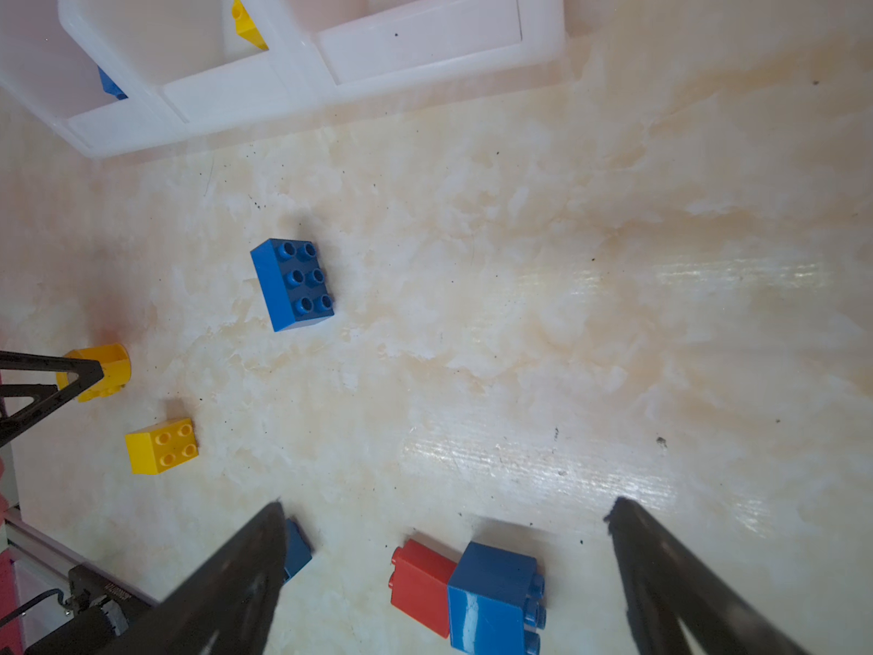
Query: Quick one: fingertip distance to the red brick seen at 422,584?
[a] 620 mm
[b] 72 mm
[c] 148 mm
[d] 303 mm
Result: c
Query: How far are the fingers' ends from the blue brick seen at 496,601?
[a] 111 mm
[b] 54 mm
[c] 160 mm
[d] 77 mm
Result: a
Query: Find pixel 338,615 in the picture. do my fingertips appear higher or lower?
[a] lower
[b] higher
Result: b
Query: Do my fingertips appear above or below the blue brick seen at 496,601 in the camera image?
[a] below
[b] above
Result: b
